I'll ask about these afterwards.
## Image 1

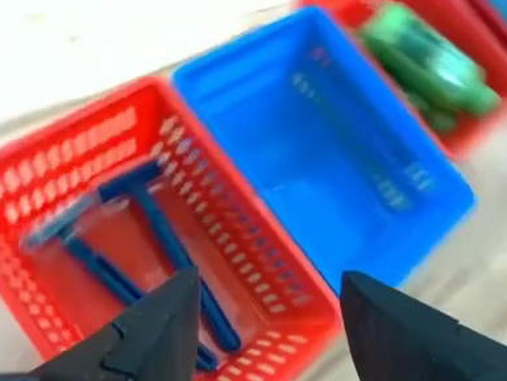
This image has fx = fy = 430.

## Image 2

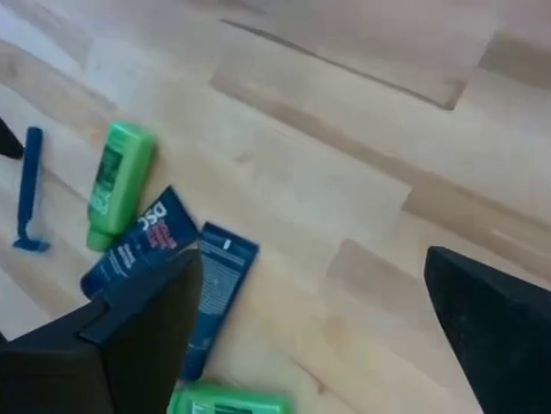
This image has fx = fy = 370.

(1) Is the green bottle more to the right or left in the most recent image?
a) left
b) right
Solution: a
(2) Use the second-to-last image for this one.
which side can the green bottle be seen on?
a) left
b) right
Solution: b
